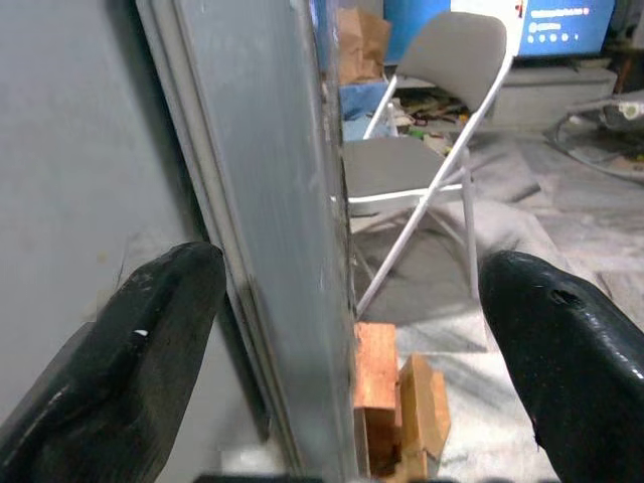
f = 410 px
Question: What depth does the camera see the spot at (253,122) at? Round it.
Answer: 10 cm

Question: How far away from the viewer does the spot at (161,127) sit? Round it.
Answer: 10 cm

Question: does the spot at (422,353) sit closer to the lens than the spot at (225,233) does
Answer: no

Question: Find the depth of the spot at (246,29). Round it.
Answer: 9 cm

